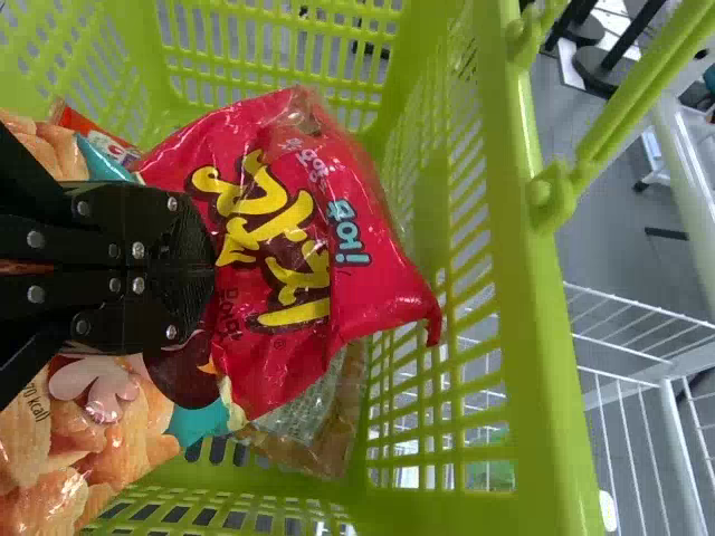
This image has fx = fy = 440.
nearest to cam (the point at (39,309)|the point at (148,257)): the point at (39,309)
distance camera to the point at (103,238): 11.8 cm
estimated depth of the point at (130,261): 12.7 cm
Euclidean the point at (546,346)–the point at (148,257): 12.2 cm
distant one of the point at (59,306), the point at (546,346): the point at (546,346)
the point at (55,213) depth: 10.7 cm
